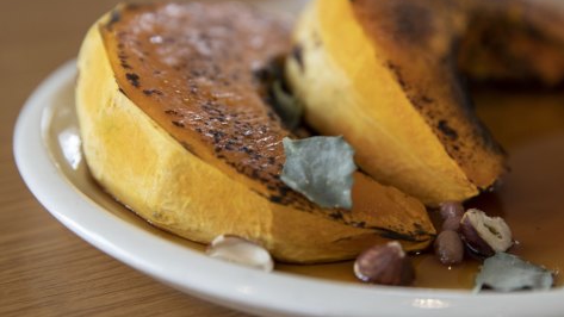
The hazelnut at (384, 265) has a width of 1.4 cm.
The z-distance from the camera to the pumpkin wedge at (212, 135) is 29.6 cm.
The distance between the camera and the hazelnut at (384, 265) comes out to 28.1 cm.
